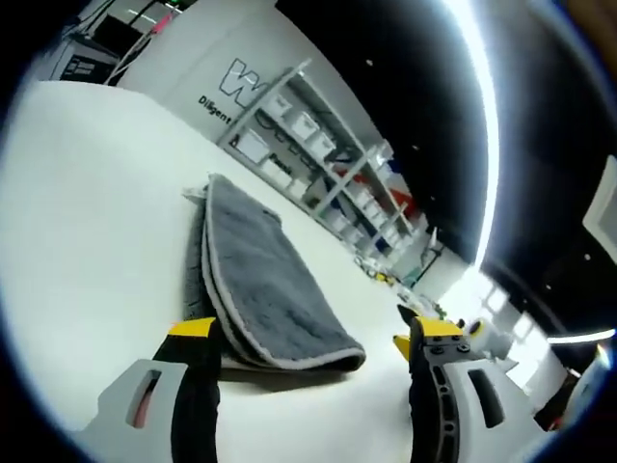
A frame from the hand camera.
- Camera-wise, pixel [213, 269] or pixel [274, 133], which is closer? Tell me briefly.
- Pixel [213, 269], by the look of it.
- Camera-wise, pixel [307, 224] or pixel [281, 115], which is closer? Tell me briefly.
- Pixel [307, 224], by the look of it.
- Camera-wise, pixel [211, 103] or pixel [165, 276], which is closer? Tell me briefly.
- Pixel [165, 276], by the look of it.
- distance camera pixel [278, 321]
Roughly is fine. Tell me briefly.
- Somewhere near 148 mm.
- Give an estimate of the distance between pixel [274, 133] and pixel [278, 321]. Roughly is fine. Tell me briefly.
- About 2658 mm apart.
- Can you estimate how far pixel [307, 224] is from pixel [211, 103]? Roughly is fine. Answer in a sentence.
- My estimate is 2061 mm.
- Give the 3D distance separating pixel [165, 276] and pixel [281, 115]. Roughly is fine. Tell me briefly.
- 2255 mm or so.
